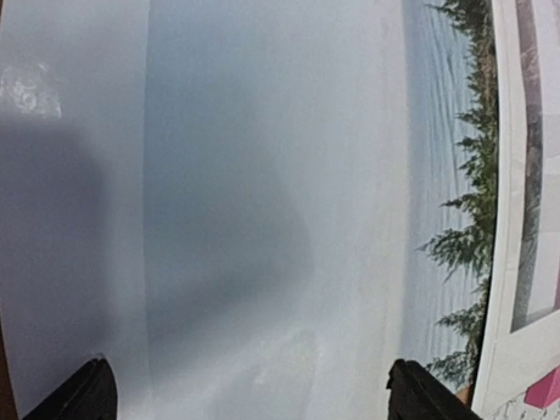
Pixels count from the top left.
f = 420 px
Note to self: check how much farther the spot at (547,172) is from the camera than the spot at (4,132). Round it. 14 centimeters.
